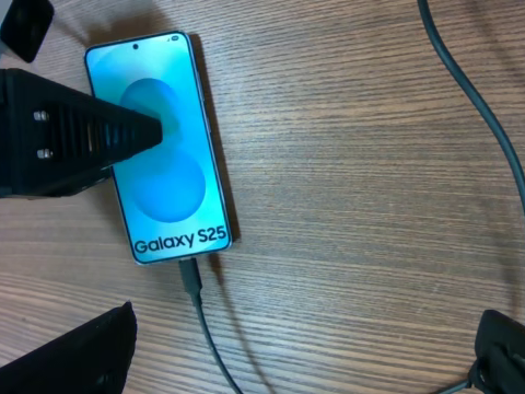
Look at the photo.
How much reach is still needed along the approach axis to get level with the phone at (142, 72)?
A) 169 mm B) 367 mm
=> A
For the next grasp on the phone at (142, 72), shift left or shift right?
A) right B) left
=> B
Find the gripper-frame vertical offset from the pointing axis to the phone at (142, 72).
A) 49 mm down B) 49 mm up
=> B
